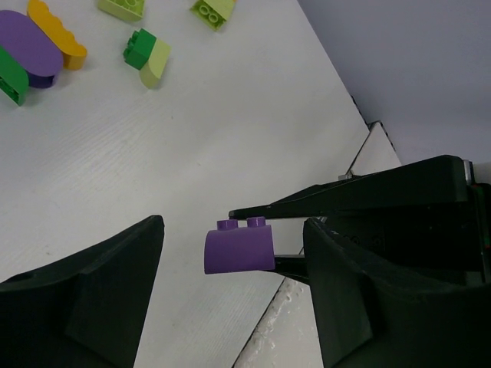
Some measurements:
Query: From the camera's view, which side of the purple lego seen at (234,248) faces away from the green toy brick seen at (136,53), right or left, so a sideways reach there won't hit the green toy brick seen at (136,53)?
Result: right
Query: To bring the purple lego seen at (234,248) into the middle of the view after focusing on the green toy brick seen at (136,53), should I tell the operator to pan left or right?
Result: right
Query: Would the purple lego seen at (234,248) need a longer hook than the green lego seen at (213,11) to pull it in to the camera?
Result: no
